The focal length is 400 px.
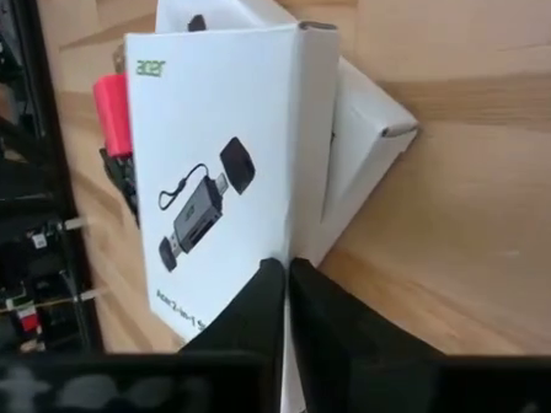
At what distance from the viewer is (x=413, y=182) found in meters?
0.093

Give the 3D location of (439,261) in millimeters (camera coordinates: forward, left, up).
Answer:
(93, -38, -13)

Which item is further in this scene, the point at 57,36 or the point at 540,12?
the point at 57,36

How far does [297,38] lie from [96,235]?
318 millimetres

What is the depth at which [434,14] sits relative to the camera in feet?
0.262

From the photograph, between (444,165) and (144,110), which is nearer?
(444,165)

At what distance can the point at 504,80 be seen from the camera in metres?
0.073

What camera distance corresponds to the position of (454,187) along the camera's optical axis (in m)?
0.086

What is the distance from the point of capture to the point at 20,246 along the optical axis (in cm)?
48.4

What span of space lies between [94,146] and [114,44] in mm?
100

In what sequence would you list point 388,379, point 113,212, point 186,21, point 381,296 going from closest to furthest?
1. point 388,379
2. point 381,296
3. point 186,21
4. point 113,212

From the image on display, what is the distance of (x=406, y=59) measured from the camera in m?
0.087

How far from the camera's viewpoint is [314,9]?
0.102m

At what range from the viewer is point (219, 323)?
69mm

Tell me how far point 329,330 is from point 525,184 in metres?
0.045

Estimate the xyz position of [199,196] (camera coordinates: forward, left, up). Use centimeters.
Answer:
(12.6, 2.4, 0.3)

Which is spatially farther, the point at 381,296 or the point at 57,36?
the point at 57,36

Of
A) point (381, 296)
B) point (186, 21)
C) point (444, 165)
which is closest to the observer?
point (444, 165)

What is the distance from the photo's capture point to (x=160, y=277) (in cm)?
15.8

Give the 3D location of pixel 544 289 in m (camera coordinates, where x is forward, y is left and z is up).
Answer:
(0.078, -0.051, -0.016)

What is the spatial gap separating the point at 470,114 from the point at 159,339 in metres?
0.261

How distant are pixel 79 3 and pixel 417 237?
0.243m
